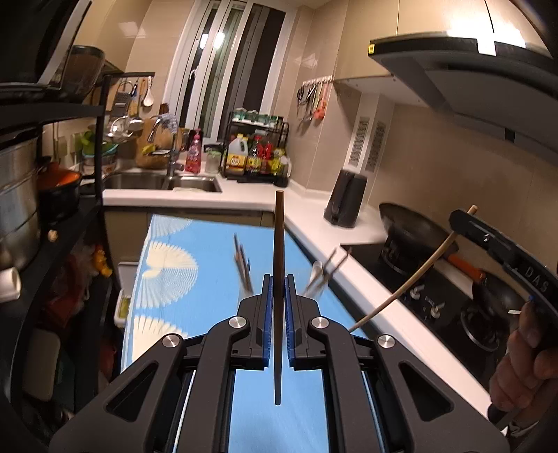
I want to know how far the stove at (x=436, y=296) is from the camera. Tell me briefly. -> Along the camera's viewing axis, the stove at (x=436, y=296) is 0.533m out.
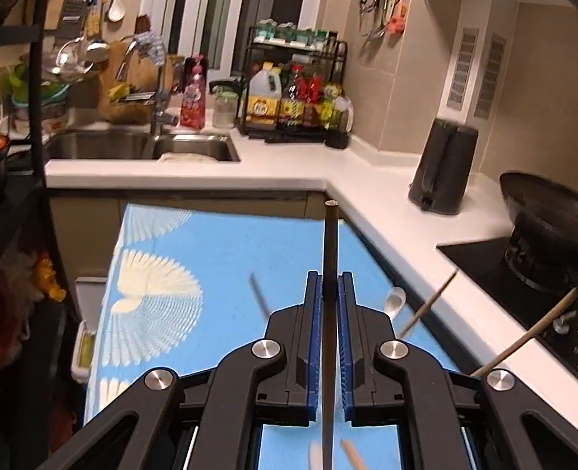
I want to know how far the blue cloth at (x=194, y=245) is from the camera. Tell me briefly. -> Along the camera's viewing axis, the blue cloth at (x=194, y=245) is 0.656m out.
